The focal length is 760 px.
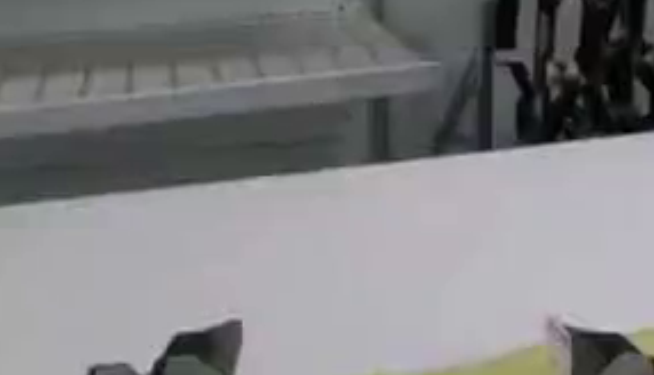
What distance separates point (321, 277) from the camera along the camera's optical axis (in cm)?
42.8

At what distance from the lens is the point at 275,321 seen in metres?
0.394

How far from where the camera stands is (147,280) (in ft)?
1.419

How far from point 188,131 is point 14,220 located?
0.859 metres

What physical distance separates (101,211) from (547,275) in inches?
11.37

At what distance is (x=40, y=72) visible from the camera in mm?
1093

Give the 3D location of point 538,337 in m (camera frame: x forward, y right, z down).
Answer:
(0.374, 0.105, 0.074)

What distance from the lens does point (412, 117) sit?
119.7 cm

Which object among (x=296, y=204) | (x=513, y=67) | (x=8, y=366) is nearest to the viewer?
(x=8, y=366)

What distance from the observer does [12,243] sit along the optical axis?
47.6 centimetres

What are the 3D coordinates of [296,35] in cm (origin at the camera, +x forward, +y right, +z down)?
(123.9, -5.0, -25.2)

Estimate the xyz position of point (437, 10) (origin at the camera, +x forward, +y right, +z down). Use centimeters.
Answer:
(105.3, 15.7, -25.1)

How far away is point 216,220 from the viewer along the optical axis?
494 mm

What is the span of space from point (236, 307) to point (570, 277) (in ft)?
0.605

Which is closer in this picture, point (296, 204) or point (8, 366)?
point (8, 366)

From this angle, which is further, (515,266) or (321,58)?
(321,58)

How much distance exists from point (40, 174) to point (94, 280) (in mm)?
953

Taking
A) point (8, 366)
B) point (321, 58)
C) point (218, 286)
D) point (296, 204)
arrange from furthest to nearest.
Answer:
point (321, 58) → point (296, 204) → point (218, 286) → point (8, 366)

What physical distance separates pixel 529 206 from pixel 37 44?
0.975 m

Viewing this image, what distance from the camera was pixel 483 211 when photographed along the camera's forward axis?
49.1 cm

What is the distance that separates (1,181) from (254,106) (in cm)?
55.3

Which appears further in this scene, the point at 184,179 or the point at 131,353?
the point at 184,179

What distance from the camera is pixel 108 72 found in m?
1.078
